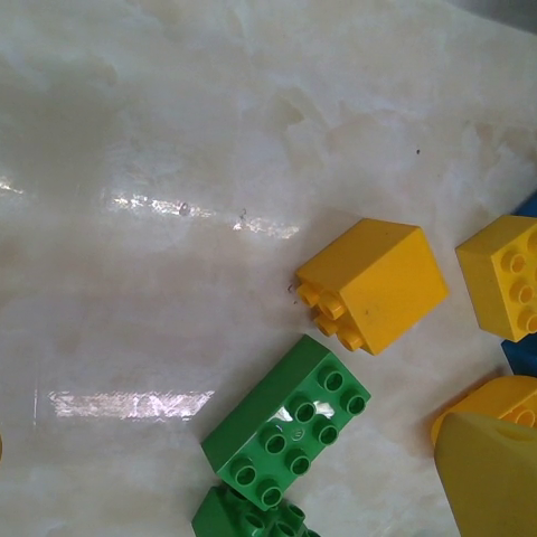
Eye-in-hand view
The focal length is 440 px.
[request] In the picture, is moving to the yellow lego near (374, 282) from the centre a move away from or towards the right edge?
[reply] Towards
[request] If the photo were rotated a quarter turn clockwise, would the yellow lego near (374, 282) end up nearer the top or bottom?
[reply] Bottom
